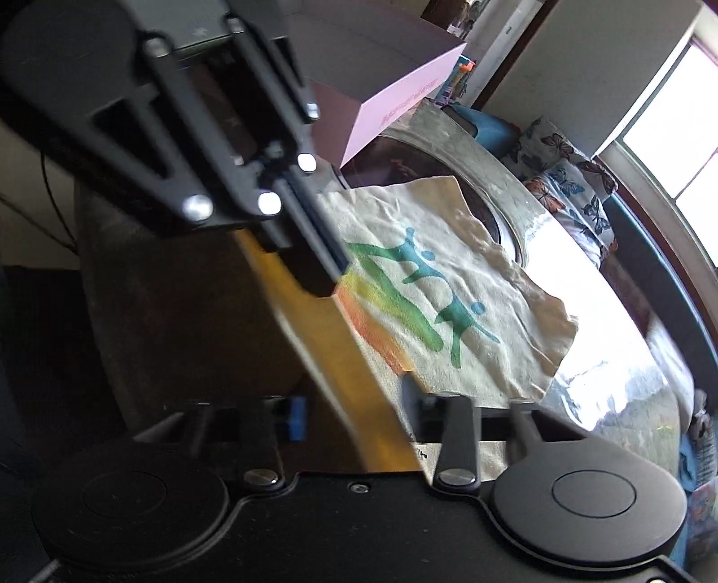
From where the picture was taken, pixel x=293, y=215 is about 0.119 m away.
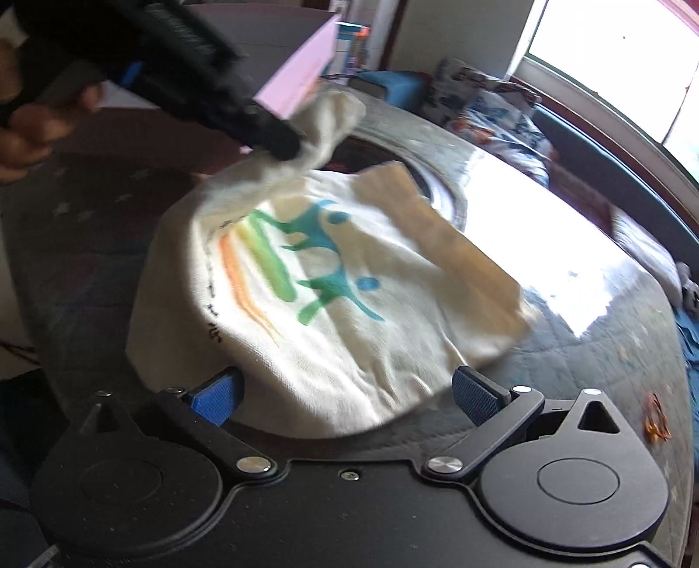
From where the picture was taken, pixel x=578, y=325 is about 0.275 m away.
